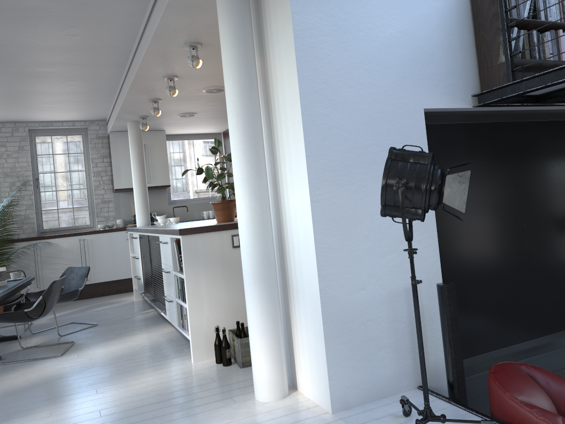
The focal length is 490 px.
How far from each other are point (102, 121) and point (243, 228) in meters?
7.11

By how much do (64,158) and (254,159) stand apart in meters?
7.15

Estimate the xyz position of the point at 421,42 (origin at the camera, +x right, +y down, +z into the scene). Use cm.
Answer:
(100, -107, 350)

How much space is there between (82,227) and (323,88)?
24.7 ft

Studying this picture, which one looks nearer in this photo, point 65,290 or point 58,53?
point 58,53

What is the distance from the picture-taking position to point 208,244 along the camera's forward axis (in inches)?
176

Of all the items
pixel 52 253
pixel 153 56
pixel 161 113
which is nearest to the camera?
pixel 153 56

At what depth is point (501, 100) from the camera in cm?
349

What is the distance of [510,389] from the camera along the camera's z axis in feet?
9.15

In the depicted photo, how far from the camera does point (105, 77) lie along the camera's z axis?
673cm

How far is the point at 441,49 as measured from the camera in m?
3.57

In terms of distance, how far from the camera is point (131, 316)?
6.78 metres

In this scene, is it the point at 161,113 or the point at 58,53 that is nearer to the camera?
the point at 58,53

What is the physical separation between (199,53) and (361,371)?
3601 millimetres

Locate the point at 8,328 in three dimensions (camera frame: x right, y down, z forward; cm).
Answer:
(-381, 189, 679)

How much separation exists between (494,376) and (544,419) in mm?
387

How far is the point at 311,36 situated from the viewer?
3140 millimetres

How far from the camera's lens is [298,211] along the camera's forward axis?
3.23 metres

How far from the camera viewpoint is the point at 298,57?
309 cm

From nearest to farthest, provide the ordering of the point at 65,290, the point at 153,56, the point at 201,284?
1. the point at 201,284
2. the point at 153,56
3. the point at 65,290

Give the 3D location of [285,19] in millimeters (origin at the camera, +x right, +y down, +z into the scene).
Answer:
(20, -1123, 3170)

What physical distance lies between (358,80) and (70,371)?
3.62m

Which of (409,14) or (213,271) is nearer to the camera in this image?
(409,14)
